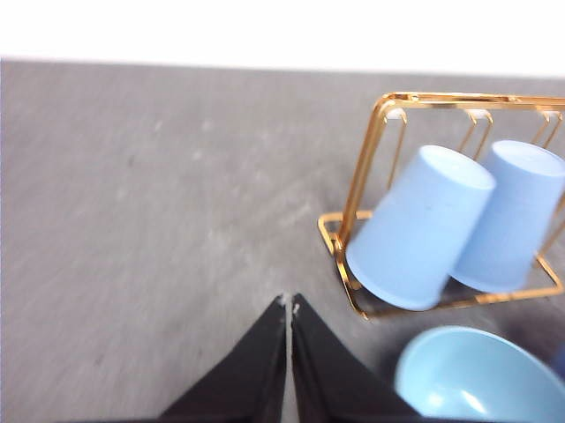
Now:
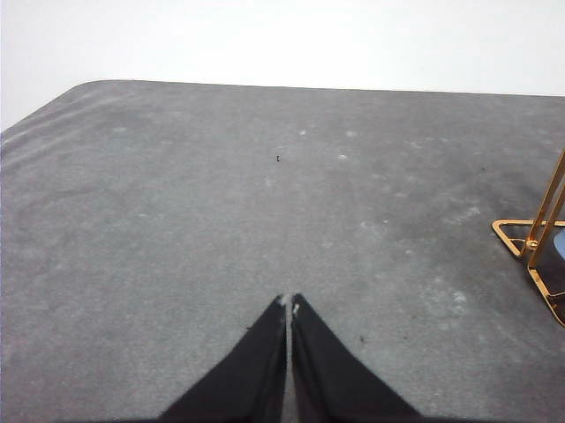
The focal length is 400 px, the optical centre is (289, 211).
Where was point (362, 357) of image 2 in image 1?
[198, 368]
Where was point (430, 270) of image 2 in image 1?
[263, 274]
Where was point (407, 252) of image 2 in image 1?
[246, 259]
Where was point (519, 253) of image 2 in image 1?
[333, 248]
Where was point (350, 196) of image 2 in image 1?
[201, 203]
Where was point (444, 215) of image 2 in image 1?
[281, 216]
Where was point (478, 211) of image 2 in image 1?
[309, 209]
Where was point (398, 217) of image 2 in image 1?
[242, 222]
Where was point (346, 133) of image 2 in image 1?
[202, 125]
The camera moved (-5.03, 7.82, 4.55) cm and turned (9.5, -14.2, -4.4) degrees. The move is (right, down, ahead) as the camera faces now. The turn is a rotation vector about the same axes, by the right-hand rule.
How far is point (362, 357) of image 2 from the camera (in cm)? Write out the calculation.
Same point in image 1: (198, 368)
Lens distortion: small
With the camera's turn undone = (198, 368) rotated by (-9.5, 14.2, 4.4) degrees = (281, 440)
Disparity in y = 440 - 357 = 83 px
Pixels from centre = 440 - 211 = 229 px
Depth = (focal length * move down - pixels from centre * move ahead) / disparity = (400 * 7.82 - 229 * 4.55) / 83 = (3128 - 1041.95) / 83 = 2086.05 / 83 = 25.1 cm
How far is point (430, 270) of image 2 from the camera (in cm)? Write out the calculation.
Same point in image 1: (263, 274)
Lens distortion: small
With the camera's turn undone = (263, 274) rotated by (-9.5, 14.2, 4.4) degrees = (356, 348)
Disparity in y = 348 - 270 = 78 px
Pixels from centre = 348 - 211 = 137 px
Depth = (focal length * move down - pixels from centre * move ahead) / disparity = (400 * 7.82 - 137 * 4.55) / 78 = (3128 - 623.35) / 78 = 2504.65 / 78 = 32.1 cm
